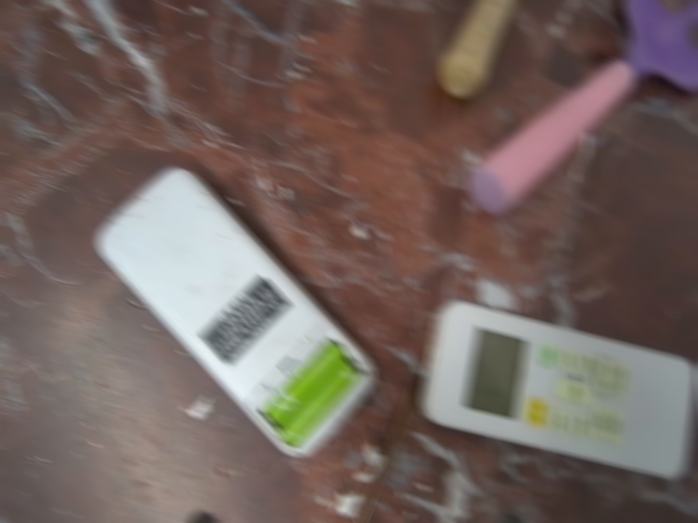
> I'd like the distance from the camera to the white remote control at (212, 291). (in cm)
16.9
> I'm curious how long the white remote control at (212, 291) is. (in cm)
13.3
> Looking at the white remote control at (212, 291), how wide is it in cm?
5.3
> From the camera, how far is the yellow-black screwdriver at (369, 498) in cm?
17.8
